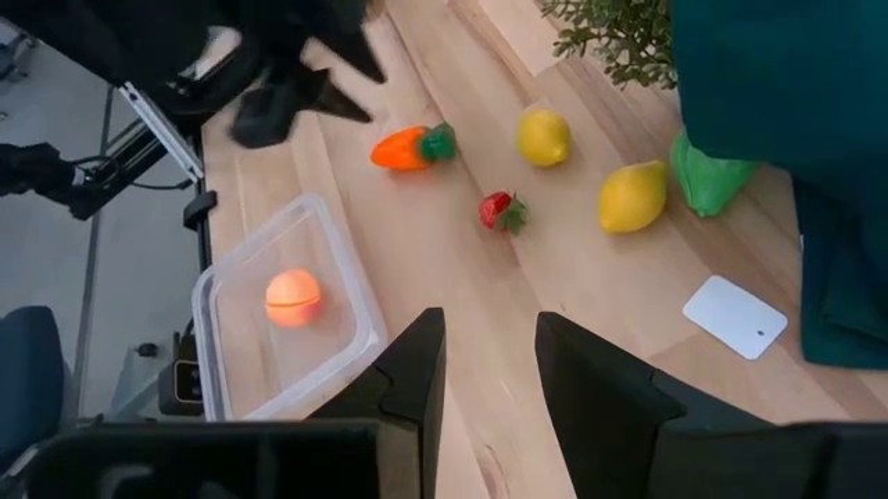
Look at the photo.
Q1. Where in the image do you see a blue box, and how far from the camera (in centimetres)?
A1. not in frame

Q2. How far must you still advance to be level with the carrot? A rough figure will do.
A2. 33 centimeters

